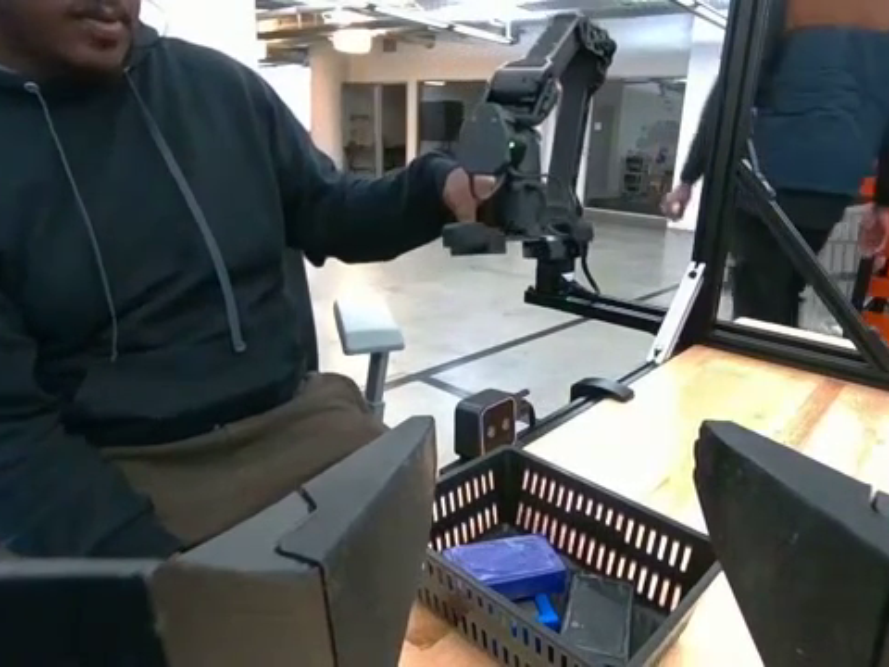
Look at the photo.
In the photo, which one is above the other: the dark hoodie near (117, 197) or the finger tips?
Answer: In the photo, the dark hoodie near (117, 197) is above the finger tips.
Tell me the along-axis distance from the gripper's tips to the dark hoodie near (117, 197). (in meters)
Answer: Looks like 0.341 m.
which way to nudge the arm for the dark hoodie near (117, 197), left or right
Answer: Left!
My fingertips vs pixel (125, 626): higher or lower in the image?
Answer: In the image, the fingertips appear higher than pixel (125, 626).
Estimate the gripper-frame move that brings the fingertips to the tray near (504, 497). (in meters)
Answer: Move the gripper 0.010 m left, 0.177 m down and 0.231 m forward.
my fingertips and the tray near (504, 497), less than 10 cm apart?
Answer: No
